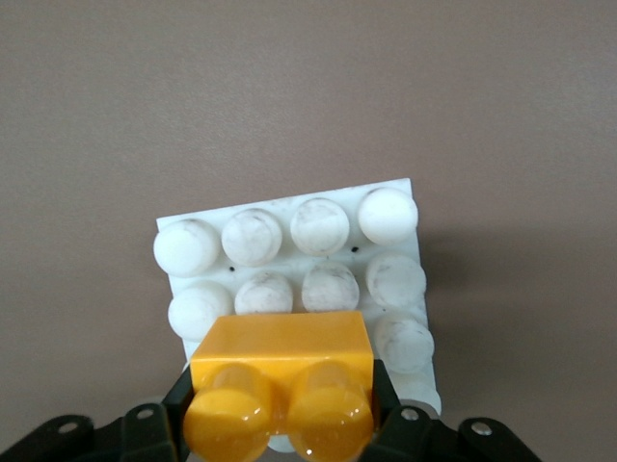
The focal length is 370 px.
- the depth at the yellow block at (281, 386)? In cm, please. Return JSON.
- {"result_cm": 12.2}
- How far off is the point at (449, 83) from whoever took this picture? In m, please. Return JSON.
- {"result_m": 0.181}
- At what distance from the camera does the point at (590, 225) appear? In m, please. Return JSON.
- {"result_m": 0.189}
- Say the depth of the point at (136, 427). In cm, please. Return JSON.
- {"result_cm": 10.4}
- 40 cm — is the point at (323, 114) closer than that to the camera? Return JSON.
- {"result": true}
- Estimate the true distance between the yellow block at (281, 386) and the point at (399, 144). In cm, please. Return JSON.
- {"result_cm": 12.6}
